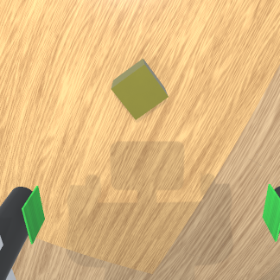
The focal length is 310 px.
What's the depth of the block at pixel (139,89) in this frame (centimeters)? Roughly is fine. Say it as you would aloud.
thirty-five centimetres
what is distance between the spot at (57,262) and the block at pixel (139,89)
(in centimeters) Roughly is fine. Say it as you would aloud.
thirty-six centimetres
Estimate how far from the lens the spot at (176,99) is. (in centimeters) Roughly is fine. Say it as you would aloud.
forty centimetres
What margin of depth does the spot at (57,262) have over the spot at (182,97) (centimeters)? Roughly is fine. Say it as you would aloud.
eleven centimetres
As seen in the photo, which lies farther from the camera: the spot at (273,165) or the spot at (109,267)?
the spot at (109,267)
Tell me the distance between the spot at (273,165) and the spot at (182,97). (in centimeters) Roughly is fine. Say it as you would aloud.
nineteen centimetres
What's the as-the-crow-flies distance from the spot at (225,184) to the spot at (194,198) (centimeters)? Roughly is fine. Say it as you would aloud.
five centimetres
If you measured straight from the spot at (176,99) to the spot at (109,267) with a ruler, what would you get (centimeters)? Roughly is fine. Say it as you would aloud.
thirty-two centimetres
